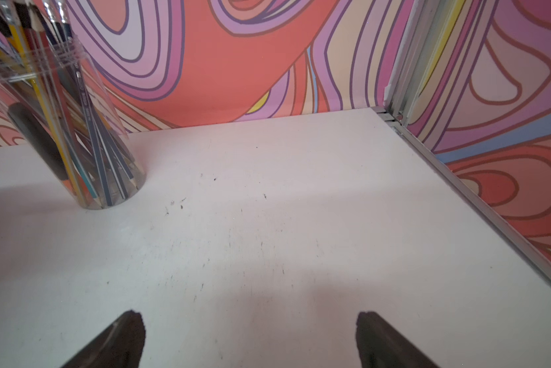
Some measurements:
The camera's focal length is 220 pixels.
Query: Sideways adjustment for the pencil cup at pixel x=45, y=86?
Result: My estimate is 17.7 centimetres to the left.
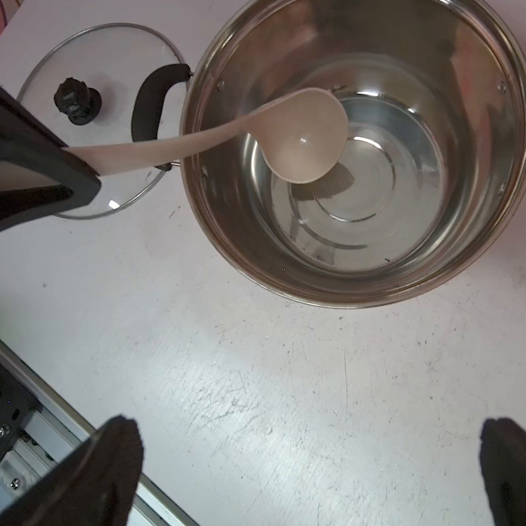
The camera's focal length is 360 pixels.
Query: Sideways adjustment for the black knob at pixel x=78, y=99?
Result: My estimate is 27.1 centimetres to the left.
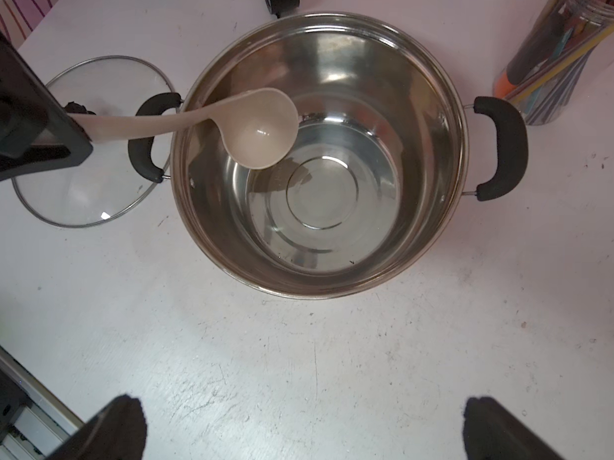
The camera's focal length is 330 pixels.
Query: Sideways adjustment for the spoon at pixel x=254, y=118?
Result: My estimate is 6.5 centimetres to the left.
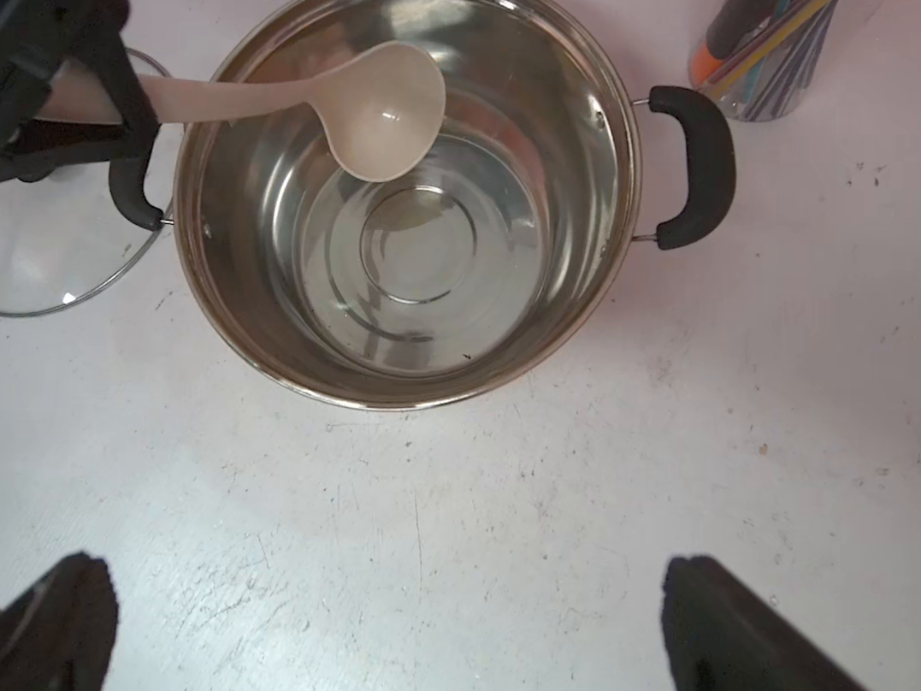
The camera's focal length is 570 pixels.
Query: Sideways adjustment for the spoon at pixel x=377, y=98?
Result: My estimate is 1.8 centimetres to the left.
